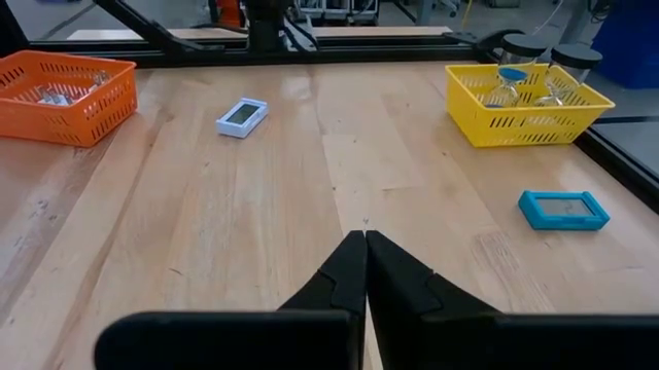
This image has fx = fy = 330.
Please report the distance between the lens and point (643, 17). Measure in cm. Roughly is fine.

213 cm

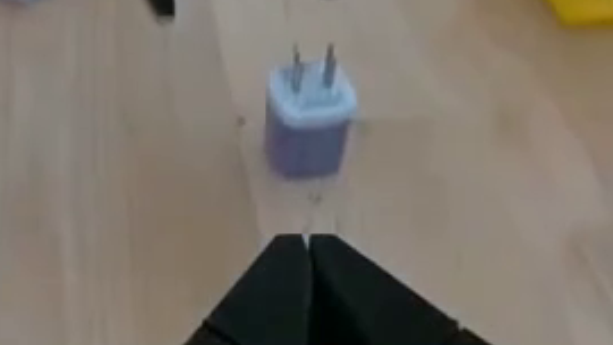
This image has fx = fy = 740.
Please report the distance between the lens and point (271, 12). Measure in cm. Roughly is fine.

36 cm

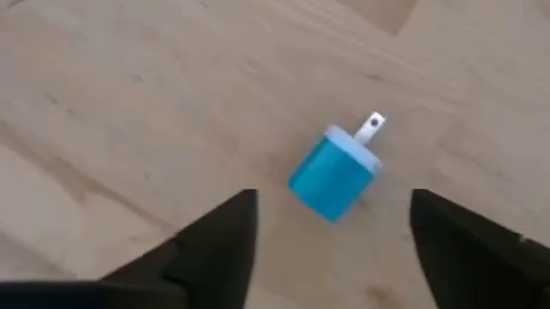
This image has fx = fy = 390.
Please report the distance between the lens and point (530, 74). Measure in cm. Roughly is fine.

19 cm

